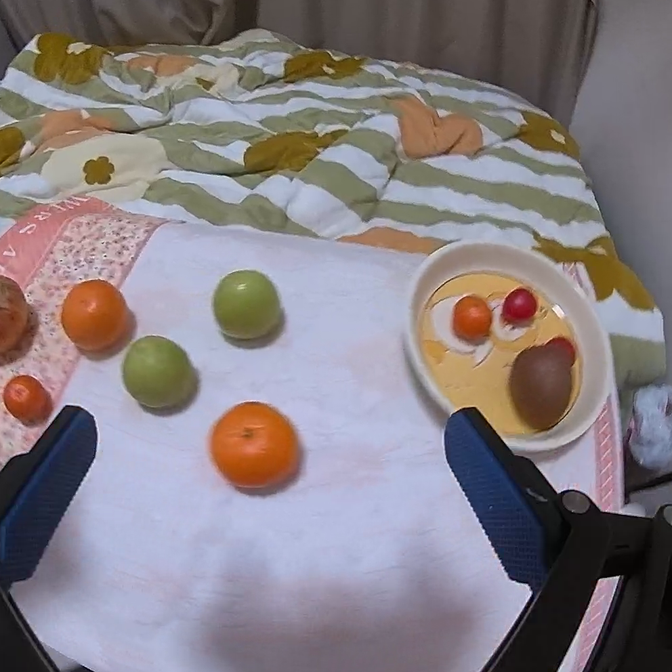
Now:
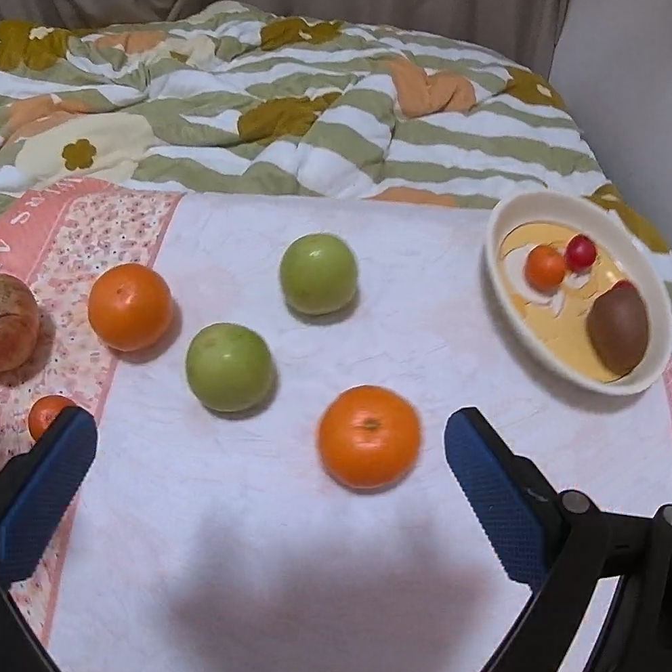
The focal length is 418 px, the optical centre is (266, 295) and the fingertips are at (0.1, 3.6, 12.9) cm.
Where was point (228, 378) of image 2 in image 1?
[149, 381]
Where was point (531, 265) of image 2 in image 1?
[456, 314]
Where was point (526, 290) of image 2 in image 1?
[449, 338]
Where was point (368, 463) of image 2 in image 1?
[246, 466]
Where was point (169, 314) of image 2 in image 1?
[123, 324]
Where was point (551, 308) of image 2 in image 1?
[473, 357]
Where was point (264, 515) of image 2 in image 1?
[165, 496]
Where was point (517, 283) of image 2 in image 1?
[441, 330]
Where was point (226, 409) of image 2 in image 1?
[148, 405]
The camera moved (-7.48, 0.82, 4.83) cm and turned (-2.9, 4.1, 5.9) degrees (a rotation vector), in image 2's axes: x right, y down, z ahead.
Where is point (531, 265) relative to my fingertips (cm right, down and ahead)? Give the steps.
Same point in image 1: (456, 314)
Lens distortion: too large to triangulate
Estimated depth ~ 27.8 cm
Right of the camera ~ 20.7 cm
Down from the camera ~ -2.3 cm
Offset = (right, down, depth) - fingertips = (20.7, -2.3, 27.8) - (0.1, 3.6, 12.9) = (20.6, -5.9, 14.9) cm
Between the fingers? no
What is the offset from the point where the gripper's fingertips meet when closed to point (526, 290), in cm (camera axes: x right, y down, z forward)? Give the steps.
Same point in image 1: (449, 338)
Lens distortion: too large to triangulate
Estimated depth ~ 28.4 cm
Right of the camera ~ 20.5 cm
Down from the camera ~ -0.3 cm
Offset = (right, down, depth) - fingertips = (20.5, -0.3, 28.4) - (0.1, 3.6, 12.9) = (20.4, -3.9, 15.5) cm
Between the fingers? no
